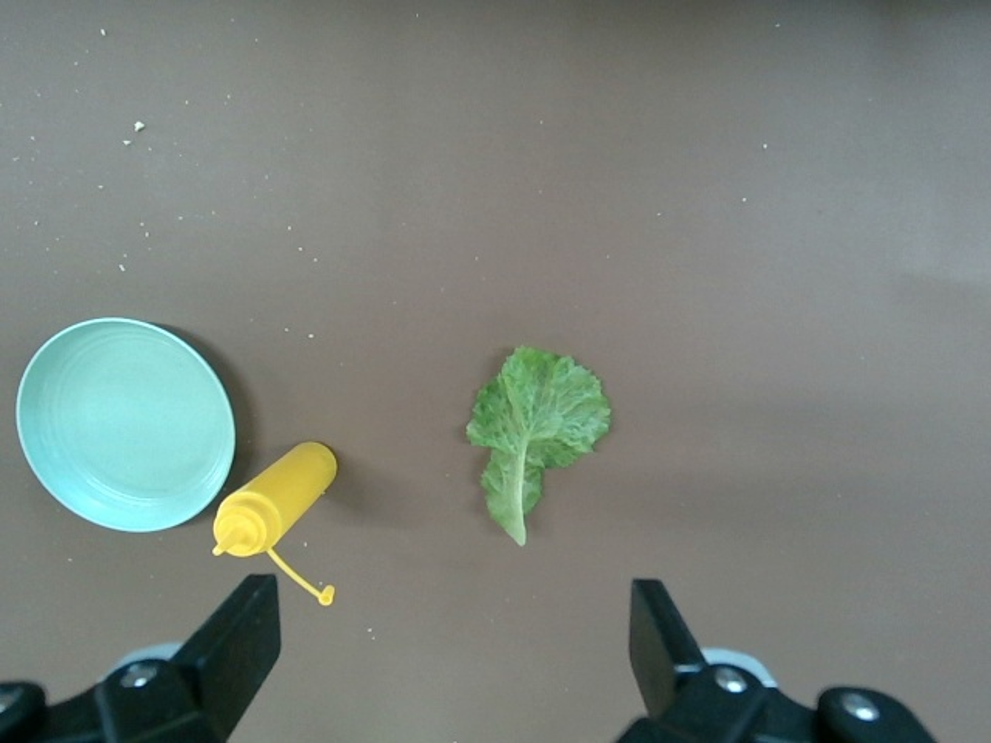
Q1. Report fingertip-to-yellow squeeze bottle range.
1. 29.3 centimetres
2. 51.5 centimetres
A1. 1

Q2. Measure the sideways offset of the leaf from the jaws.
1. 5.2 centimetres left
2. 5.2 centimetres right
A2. 2

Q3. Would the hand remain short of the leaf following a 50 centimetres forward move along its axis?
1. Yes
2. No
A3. 2

